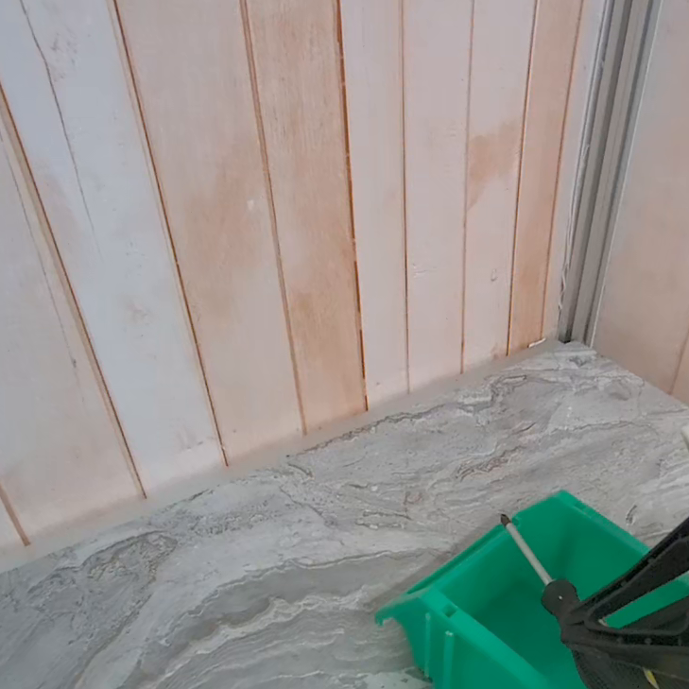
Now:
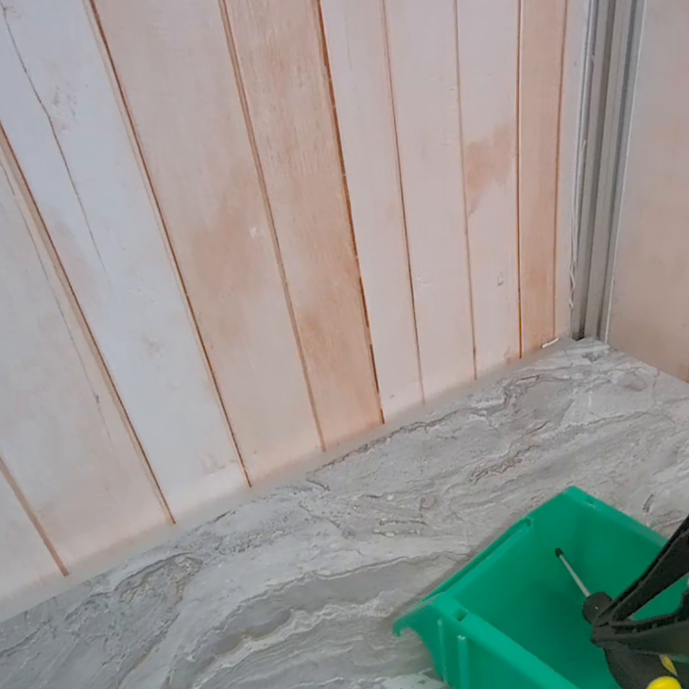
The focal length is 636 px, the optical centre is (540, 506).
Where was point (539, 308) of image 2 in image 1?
[529, 307]
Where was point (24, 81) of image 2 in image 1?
[22, 23]
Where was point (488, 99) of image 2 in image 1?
[498, 93]
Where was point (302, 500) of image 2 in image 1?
[283, 484]
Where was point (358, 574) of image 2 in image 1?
[340, 565]
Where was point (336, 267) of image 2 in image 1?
[333, 249]
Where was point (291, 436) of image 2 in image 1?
[273, 416]
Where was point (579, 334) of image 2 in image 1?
[567, 336]
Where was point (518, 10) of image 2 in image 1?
[536, 8]
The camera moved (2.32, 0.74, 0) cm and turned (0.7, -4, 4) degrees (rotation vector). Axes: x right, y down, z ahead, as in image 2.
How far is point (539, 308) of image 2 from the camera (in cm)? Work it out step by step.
In image 1: (529, 307)
Lens distortion: small, but non-square pixels can throw off triangulation
Depth by eye ≈ 66.8 cm
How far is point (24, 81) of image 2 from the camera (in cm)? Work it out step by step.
In image 1: (22, 23)
Lens distortion: small, but non-square pixels can throw off triangulation
Depth by eye ≈ 33.2 cm
